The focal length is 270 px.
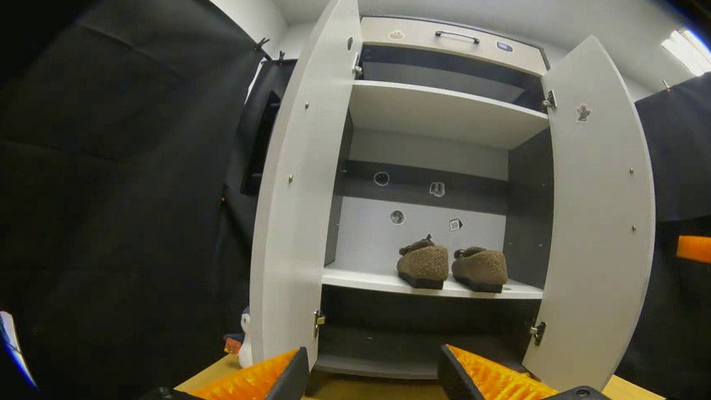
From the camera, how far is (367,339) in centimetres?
59.4

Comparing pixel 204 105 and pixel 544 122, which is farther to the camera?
pixel 204 105

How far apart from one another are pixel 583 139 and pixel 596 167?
0.074 m

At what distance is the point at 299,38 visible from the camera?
63.56 inches

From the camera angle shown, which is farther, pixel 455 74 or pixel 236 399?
pixel 455 74

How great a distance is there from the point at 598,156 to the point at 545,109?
0.229m

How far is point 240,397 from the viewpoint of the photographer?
2.95 inches

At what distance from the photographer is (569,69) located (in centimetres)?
36.3

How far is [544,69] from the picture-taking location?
1.580 feet

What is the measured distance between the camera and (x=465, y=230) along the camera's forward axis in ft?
2.269

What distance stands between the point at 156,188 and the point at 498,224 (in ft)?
3.558

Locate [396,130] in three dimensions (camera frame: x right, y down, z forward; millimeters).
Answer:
(108, -223, 719)

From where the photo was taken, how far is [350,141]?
0.721 meters

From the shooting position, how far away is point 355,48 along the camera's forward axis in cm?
49.0

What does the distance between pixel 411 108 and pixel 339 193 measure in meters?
0.294

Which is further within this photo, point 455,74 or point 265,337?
point 455,74

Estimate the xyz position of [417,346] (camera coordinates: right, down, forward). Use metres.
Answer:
(0.148, 0.408, 0.554)
